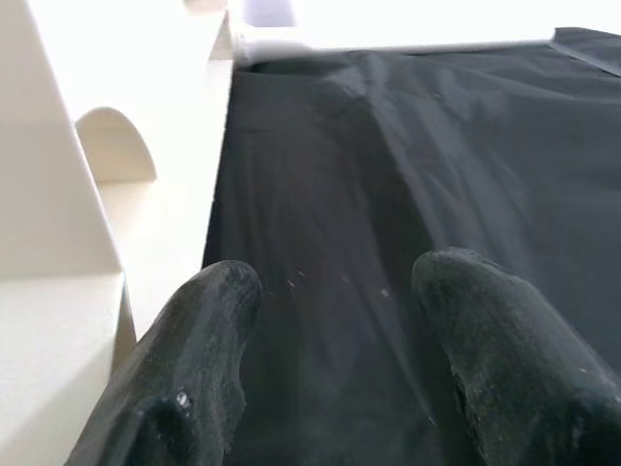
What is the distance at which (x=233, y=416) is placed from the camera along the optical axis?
0.246ft

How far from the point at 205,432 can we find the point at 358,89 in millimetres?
371

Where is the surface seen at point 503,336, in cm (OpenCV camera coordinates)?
(3.1, 1.6, 6.7)

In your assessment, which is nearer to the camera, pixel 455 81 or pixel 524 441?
pixel 524 441

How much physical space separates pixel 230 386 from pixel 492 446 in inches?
1.77

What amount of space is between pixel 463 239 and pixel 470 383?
16.0 centimetres

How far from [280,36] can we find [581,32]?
0.388m

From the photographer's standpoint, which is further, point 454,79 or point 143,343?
point 454,79

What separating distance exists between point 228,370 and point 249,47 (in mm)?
509

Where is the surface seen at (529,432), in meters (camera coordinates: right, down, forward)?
(0.031, 0.029, 0.061)

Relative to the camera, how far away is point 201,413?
0.062 m

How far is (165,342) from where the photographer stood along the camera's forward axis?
6.5cm

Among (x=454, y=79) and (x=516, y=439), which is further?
(x=454, y=79)

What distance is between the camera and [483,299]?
0.245ft

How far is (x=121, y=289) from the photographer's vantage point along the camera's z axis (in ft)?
0.310

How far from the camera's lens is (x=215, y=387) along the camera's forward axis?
0.068m

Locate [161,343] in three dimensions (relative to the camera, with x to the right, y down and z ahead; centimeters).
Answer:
(-2.3, 1.7, 6.5)

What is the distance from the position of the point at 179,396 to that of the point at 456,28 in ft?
1.897

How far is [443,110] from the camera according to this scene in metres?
0.356

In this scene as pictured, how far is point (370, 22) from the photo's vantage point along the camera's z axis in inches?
20.42

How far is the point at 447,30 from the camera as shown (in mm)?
525
